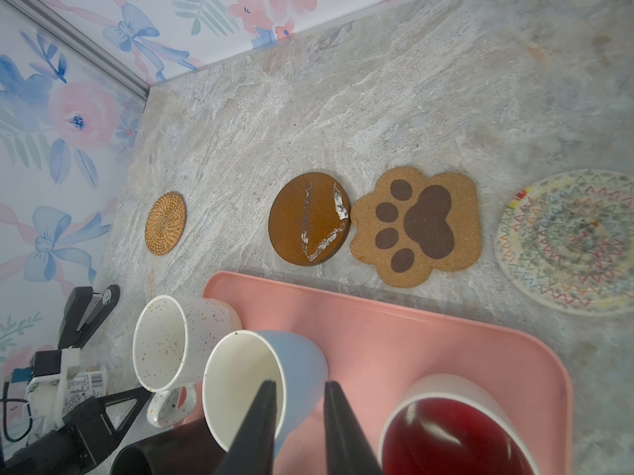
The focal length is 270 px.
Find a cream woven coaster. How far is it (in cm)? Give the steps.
Pixel: (592, 242)
Edge pixels: (586, 316), (599, 169)
Apparent size = sqrt((599 - 586)^2 + (316 - 169)^2) = 148 px
True size: about 10.8 cm
Depth = focal length * true size / apparent size = 270 * 10.8 / 148 = 19.7 cm
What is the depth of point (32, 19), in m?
0.51
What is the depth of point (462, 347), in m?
0.23
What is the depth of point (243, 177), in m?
0.42
